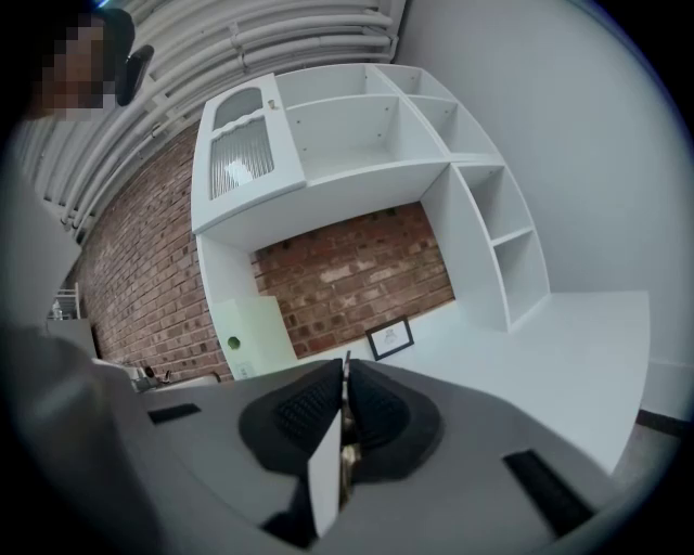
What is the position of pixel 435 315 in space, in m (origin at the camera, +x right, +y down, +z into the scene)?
(0.318, 0.139, 0.568)

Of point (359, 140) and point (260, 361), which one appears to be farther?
point (359, 140)

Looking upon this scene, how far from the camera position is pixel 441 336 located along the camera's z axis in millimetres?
515

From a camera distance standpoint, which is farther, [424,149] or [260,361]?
[424,149]

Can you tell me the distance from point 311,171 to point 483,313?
82.2 cm

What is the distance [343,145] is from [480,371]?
893 millimetres

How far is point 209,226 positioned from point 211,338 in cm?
55.7

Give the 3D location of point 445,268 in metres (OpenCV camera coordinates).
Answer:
(0.419, -0.047, 0.668)

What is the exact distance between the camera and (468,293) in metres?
0.492

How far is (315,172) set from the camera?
0.592 metres

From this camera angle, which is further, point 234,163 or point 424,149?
point 424,149

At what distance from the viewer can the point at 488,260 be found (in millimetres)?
375

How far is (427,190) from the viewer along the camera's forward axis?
20.40 inches

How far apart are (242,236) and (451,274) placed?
0.720 m

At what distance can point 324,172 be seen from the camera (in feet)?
1.950

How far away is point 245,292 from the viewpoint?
45.8 centimetres

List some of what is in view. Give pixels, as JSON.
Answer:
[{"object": "metal clip", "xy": [345, 449]}]

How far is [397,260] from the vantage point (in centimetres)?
65.4
